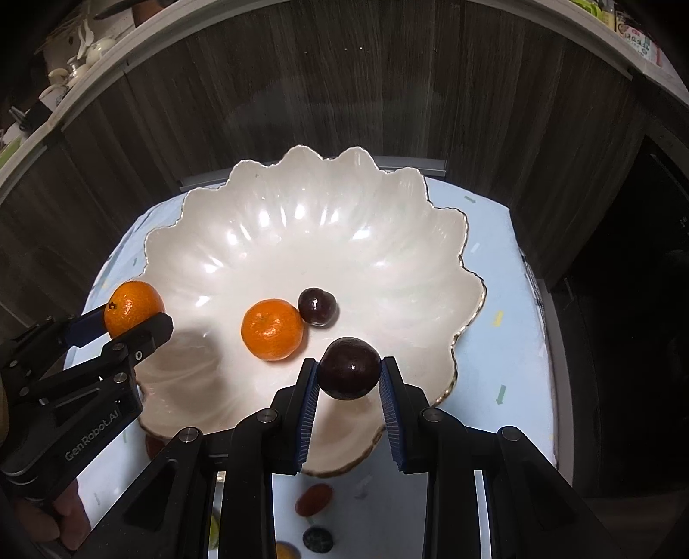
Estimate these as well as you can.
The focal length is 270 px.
Q: Estimate how far from the lens the scalloped white bowl at (x=301, y=223) is. Round it.
A: Roughly 27 centimeters
Q: Which one's further back, the surface at (x=305, y=302) or the surface at (x=355, y=121)?
A: The surface at (x=355, y=121)
Q: From the viewpoint of this shot, is the surface at (x=186, y=163) under 70 centimeters away? Write 1 for yes and 0 for no.
A: 1
Q: Quick one: depth of the surface at (x=460, y=198)? Round it.
A: Roughly 27 centimeters
Q: Would the surface at (x=392, y=212) be farther from the viewpoint than the surface at (x=475, y=88)? Write 1 for yes and 0 for no.
A: 0
Q: What's the distance to the surface at (x=420, y=296) from the camera position? Round it.
A: Roughly 20 centimeters
Q: Can you estimate how far the scalloped white bowl at (x=301, y=223) is from the surface at (x=475, y=88)? Round it.
A: Roughly 36 centimeters
Q: How long would a straight line from the surface at (x=186, y=163) to the surface at (x=305, y=302) be? Round it.
A: Roughly 51 centimeters
